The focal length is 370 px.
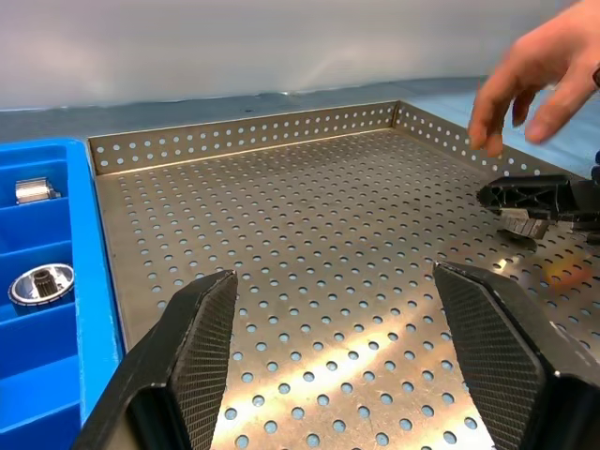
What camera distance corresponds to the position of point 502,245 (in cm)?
31.7

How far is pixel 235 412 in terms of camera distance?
186 mm

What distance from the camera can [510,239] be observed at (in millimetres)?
323

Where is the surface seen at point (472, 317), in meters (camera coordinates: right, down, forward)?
(0.040, 0.021, 0.085)

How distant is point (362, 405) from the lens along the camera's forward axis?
0.633ft

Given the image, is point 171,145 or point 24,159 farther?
point 171,145

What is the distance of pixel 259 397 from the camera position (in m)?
0.193

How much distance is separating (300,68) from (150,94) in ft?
0.802

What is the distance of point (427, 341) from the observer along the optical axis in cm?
22.9

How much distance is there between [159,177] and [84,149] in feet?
0.311

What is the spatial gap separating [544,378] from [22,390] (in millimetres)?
214

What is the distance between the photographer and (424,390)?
0.664 feet

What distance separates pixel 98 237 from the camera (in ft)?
0.621

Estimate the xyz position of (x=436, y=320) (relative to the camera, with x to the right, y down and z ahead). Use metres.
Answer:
(0.089, 0.062, 0.243)

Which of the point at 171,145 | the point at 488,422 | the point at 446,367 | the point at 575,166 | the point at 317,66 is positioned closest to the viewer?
the point at 488,422

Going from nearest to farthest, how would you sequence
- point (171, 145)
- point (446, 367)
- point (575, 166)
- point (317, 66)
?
point (446, 367), point (171, 145), point (575, 166), point (317, 66)

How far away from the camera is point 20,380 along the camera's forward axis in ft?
0.574

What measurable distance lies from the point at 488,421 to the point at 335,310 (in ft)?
0.549

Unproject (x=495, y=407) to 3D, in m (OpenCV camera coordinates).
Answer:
(0.040, 0.037, 0.074)

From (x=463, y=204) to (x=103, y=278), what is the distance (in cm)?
32.4

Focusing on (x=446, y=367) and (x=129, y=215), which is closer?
(x=446, y=367)

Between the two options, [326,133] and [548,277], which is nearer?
[548,277]

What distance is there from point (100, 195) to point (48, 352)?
18.8 centimetres
